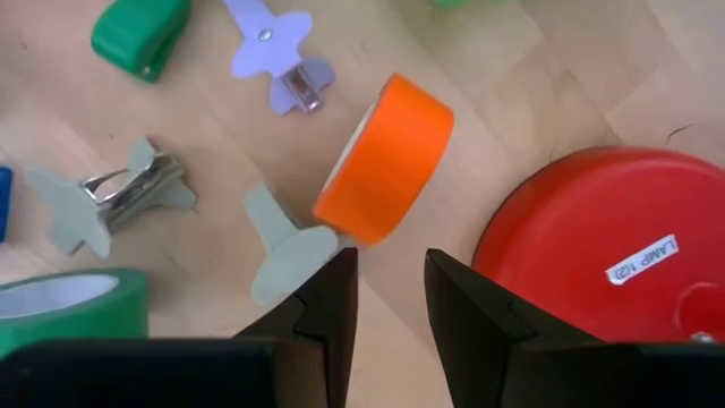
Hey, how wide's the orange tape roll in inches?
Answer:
1.1 inches
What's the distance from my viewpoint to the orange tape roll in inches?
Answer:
4.5 inches
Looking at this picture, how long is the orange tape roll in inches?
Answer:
2.2 inches
